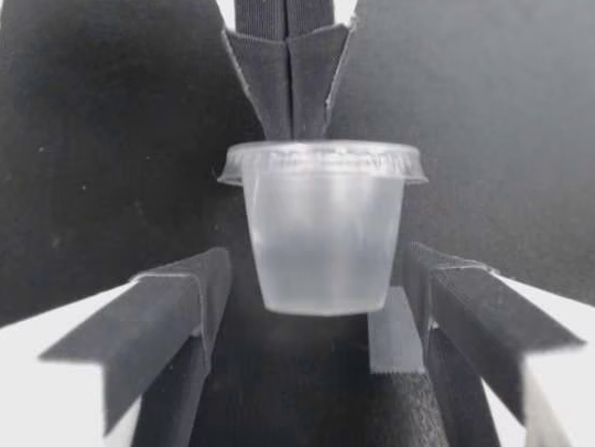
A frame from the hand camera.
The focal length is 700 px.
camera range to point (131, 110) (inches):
6.9
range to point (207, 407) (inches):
6.1
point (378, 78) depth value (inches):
7.5
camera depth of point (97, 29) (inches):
7.1
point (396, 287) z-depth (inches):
6.8
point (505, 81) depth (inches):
7.7
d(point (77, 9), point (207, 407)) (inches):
4.1
